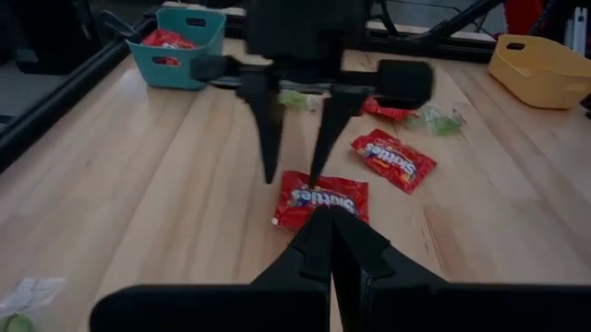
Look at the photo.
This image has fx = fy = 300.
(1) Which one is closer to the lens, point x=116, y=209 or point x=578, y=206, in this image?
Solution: Point x=116, y=209
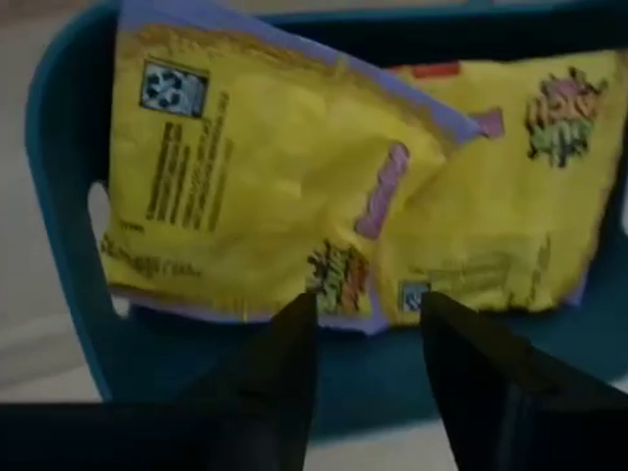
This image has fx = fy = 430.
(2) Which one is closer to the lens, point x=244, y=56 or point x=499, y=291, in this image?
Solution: Point x=244, y=56
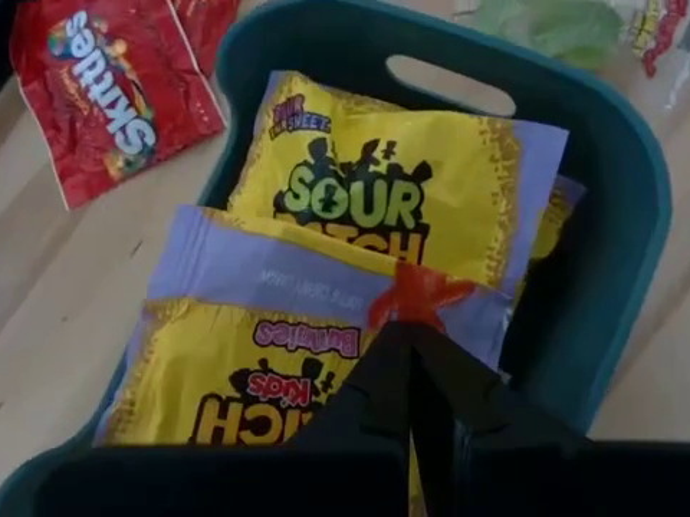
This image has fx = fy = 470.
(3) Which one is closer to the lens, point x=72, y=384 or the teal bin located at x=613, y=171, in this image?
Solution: The teal bin located at x=613, y=171
